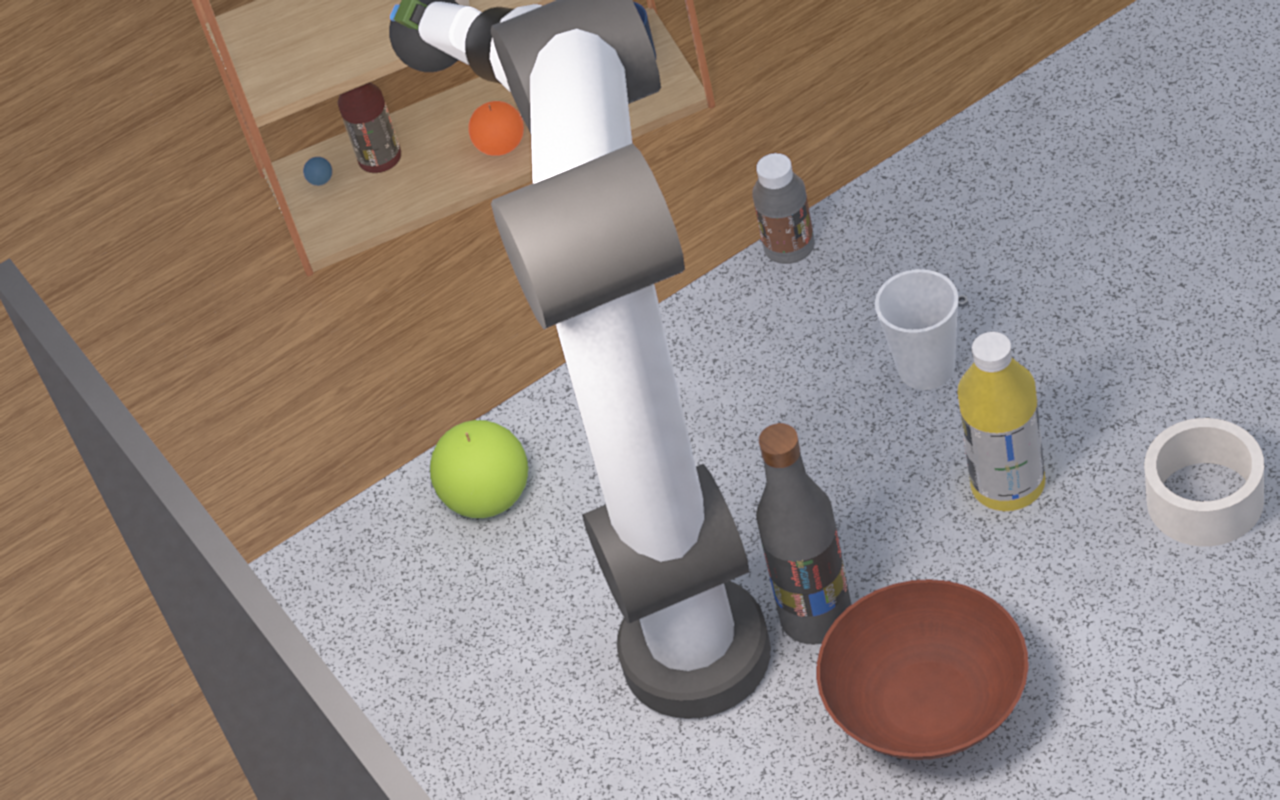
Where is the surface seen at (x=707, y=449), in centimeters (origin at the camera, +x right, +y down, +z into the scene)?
(5.8, 4.2, 250.1)

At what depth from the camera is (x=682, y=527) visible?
217.7 cm

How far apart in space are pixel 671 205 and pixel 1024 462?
1.551m

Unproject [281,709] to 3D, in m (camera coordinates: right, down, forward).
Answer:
(-0.255, 0.220, 2.077)

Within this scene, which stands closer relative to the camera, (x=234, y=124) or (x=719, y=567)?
(x=719, y=567)

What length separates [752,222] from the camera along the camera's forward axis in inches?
150.16

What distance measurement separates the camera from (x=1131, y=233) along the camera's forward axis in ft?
8.443

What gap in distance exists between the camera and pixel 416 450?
366.6 centimetres

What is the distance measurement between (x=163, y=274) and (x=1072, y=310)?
1.740 metres

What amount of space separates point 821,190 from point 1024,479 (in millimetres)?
1492

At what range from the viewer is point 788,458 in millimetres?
2195

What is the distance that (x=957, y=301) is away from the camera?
244.1 cm

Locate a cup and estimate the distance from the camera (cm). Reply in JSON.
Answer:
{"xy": [920, 326], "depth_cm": 251.2}

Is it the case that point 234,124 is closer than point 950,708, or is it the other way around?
point 950,708

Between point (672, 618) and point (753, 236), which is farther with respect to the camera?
point (753, 236)

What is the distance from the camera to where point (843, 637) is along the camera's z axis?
2.309m

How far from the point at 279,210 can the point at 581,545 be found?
5.338 feet

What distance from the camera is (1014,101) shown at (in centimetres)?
269.9
